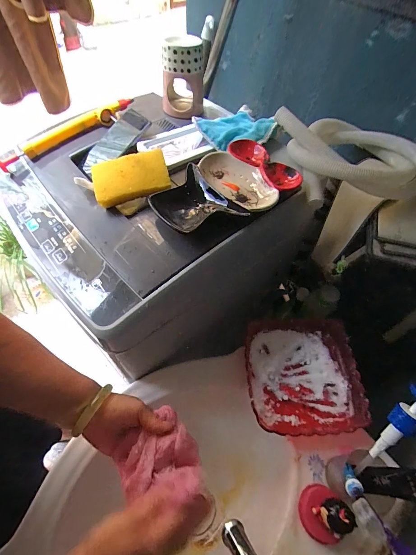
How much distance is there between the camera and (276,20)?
0.697m

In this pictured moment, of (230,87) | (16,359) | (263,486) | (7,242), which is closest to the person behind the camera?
(16,359)

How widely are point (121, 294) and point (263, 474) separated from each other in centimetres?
42.5

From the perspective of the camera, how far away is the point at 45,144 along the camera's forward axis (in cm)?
58.2

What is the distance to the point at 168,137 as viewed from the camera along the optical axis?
58.4 centimetres

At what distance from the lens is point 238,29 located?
77.3cm

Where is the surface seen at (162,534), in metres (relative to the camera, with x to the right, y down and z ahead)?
(-0.050, 0.281, 0.302)

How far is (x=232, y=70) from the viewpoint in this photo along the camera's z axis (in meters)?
0.860

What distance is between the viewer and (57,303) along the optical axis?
1.636 m

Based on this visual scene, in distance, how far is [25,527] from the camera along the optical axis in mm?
412

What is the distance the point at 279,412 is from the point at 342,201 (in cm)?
45.5

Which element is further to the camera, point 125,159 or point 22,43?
point 22,43

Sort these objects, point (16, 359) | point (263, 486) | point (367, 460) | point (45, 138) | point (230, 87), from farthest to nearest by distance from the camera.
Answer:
point (230, 87) > point (45, 138) > point (263, 486) > point (367, 460) > point (16, 359)

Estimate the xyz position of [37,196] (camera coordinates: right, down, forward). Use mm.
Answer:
(-330, -157, 535)

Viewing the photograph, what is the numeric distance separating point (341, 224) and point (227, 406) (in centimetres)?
44.7

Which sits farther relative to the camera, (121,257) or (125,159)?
(125,159)

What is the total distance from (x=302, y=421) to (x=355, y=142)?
0.592m

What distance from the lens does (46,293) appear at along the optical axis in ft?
5.228

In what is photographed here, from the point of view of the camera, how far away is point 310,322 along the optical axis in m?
0.579

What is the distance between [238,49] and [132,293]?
841mm

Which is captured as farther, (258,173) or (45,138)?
(45,138)

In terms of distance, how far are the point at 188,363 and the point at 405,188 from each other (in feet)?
1.738

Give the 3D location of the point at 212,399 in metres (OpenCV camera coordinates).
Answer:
(0.009, 0.242, 0.550)
